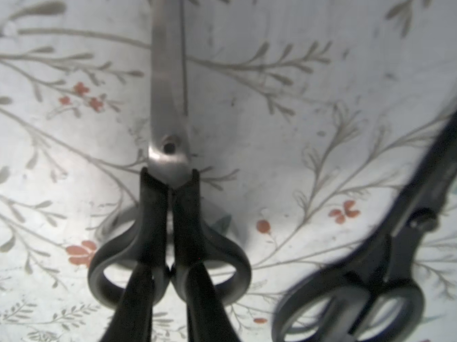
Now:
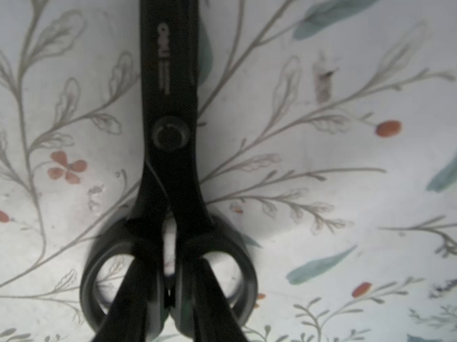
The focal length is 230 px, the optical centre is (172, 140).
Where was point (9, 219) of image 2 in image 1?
[267, 231]
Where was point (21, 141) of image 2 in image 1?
[338, 186]
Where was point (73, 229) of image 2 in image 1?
[301, 252]
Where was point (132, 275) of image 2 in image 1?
on the gripper
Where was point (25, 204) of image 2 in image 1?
[291, 225]
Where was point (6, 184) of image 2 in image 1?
[295, 208]
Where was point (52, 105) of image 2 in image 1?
[381, 173]
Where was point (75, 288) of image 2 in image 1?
[251, 294]
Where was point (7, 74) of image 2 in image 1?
[378, 145]
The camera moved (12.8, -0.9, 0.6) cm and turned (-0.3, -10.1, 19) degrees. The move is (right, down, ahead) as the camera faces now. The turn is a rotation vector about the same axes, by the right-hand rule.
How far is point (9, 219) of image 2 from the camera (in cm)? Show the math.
Match in image 1: (267, 231)
Lens distortion: small, but non-square pixels can throw off triangulation
Depth ≈ 8.4 cm
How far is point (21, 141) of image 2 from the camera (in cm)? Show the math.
Match in image 1: (338, 186)
Lens distortion: small
Corrected for the turn = (338, 186) rotated by (0.3, 10.1, -19) degrees = (416, 119)
Shift in x = 416 − 21 = 395 px
Pixels from centre = 416 − 172 = 244 px
Depth = (focal length × move right − pixels from centre × move ahead) / shift = (230 × 12.8 − 244 × 0.6) / 395 = (2944 − 146.4) / 395 = 2797.6 / 395 = 7.1 cm
